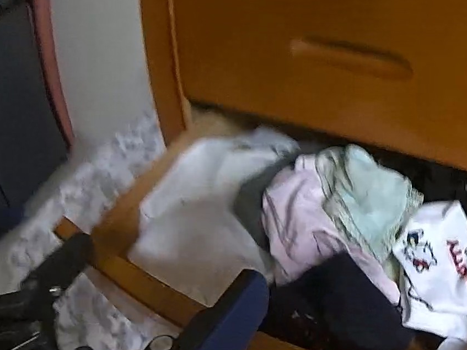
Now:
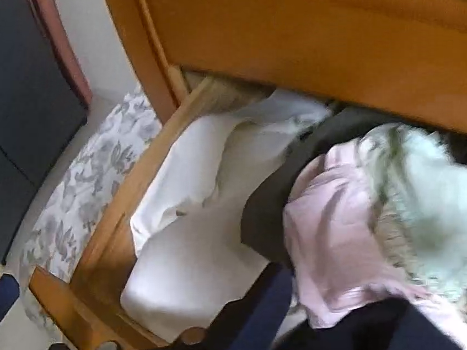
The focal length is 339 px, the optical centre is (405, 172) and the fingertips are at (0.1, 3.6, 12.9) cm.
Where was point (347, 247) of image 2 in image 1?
[306, 219]
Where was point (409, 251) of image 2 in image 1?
[348, 222]
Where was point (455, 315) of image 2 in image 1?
[381, 270]
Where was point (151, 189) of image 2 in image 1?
[159, 186]
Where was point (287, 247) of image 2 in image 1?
[264, 223]
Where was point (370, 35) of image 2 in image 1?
[326, 81]
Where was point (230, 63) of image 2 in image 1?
[232, 98]
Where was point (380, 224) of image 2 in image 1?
[329, 205]
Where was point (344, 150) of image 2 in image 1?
[307, 160]
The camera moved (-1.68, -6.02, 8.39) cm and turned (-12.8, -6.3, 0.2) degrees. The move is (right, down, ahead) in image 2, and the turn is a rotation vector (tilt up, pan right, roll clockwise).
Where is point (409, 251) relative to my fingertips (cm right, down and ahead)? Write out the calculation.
In image 1: (348, 222)
Lens distortion: small
Corrected for the turn = (348, 222) rotated by (12.8, 6.3, -0.2) degrees = (386, 146)
Parallax in y = 146 - 251 = -105 px
Pixels from centre = 146 - 172 = -26 px
Depth = (focal length * move down - pixels from centre * move ahead) / parallax = (339 * (-6.02) - (-26) * 8.39) / (-105) = (-2040.78 - (-218.14)) / (-105) = -1822.64 / (-105) = 17.4 cm
Right of the camera = (x - centre x) * depth / focal length = (409 - 405) * 17.4 / 339 = 0.2 cm
Down from the camera = (y - centre y) * depth / focal length = (251 - 172) * 17.4 / 339 = 4.1 cm
Offset = (right, down, depth) - fingertips = (0.2, 4.1, 17.4) - (0.1, 3.6, 12.9) = (0.1, 0.5, 4.5) cm
Between the fingers? no
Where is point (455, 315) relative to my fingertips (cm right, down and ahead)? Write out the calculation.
In image 1: (381, 270)
Lens distortion: large, but it has little effect on this depth
Corrected for the turn = (381, 270) rotated by (12.8, 6.3, -0.2) degrees = (419, 192)
Parallax in y = 192 - 315 = -123 px
Pixels from centre = 192 - 172 = 20 px
Depth = (focal length * move down - pixels from centre * move ahead) / parallax = (339 * (-6.02) - 20 * 8.39) / (-123) = (-2040.78 - 167.8) / (-123) = -2208.58 / (-123) = 18.0 cm
Right of the camera: about 2.9 cm
Down from the camera: about 8.1 cm
Offset = (right, down, depth) - fingertips = (2.9, 8.1, 18.0) - (0.1, 3.6, 12.9) = (2.8, 4.5, 5.1) cm
Between the fingers? no
